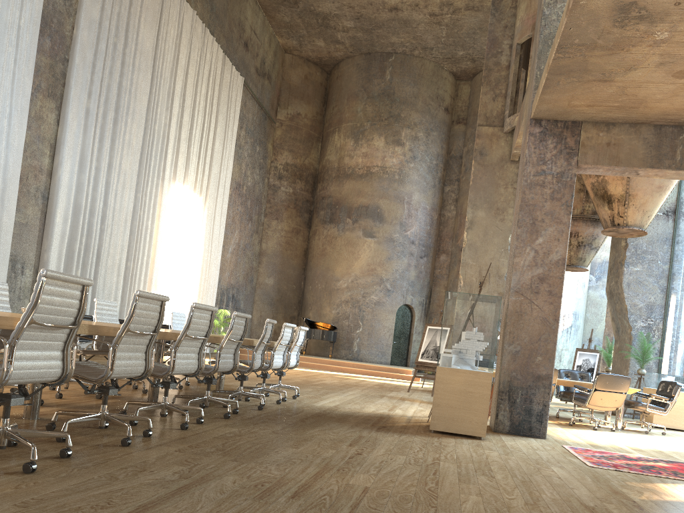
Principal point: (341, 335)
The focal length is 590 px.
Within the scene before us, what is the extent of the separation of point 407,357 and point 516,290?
48.4ft

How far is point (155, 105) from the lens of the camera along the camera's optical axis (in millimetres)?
13444

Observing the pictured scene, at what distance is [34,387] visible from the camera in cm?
436

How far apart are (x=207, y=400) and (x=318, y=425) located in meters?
1.13

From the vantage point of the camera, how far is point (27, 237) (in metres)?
10.1

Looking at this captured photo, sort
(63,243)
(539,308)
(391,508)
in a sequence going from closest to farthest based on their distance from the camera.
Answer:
(391,508) → (539,308) → (63,243)

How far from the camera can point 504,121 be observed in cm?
1404

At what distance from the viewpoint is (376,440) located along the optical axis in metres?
5.34

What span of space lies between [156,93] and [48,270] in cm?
1193

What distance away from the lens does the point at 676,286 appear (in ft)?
82.5

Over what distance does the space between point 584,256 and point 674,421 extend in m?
6.07

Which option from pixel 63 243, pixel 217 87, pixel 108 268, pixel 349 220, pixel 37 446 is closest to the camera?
pixel 37 446

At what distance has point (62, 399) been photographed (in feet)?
18.3

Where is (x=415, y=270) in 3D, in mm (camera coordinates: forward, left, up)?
(21574, -2713, 2390)

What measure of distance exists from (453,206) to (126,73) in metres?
13.6

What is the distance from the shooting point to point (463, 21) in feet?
61.4

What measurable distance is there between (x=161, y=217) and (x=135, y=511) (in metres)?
12.6

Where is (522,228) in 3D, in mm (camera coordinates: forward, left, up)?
(7149, -2200, 1312)

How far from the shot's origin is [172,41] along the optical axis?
13.8 meters

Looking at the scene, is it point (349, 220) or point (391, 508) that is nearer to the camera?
point (391, 508)

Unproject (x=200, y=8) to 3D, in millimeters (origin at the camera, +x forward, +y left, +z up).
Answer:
(15302, 3683, 8538)

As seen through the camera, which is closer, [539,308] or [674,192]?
[539,308]

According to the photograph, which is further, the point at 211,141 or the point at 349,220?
the point at 349,220
